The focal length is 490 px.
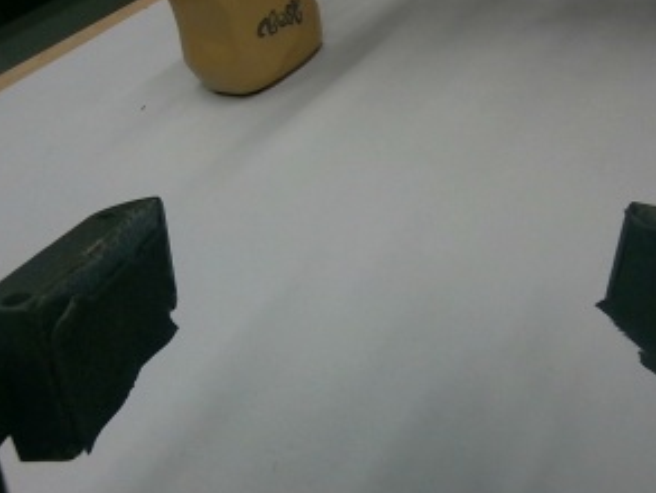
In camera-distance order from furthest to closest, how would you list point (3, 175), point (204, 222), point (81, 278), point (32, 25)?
point (32, 25), point (3, 175), point (204, 222), point (81, 278)

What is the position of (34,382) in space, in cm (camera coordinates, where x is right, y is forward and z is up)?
(-3.9, 6.7, -1.8)

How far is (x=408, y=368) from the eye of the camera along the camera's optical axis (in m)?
0.146

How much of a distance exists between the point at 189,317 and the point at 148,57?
25.1 centimetres

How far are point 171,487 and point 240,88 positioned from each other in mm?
207

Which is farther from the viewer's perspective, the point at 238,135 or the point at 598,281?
the point at 238,135

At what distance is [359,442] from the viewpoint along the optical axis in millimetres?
134

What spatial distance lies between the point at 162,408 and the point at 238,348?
1.16 inches

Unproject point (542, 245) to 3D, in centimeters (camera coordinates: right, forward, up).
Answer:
(7.5, 16.5, 0.0)

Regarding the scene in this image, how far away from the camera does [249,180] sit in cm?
22.7

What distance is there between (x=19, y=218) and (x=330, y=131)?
0.533 ft

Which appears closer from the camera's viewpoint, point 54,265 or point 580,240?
point 54,265

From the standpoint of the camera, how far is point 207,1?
24.5 centimetres

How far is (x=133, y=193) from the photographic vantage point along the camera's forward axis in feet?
0.793

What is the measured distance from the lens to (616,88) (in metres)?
0.214

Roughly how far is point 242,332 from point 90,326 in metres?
0.098

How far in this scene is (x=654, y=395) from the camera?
0.405ft

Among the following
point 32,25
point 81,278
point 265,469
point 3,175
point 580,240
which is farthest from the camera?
point 32,25

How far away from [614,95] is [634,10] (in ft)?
0.286

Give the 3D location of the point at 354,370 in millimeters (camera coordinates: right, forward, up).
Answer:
(9, 149, -38)

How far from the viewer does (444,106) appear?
233 millimetres

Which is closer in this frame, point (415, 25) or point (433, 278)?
point (433, 278)

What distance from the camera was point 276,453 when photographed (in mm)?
138
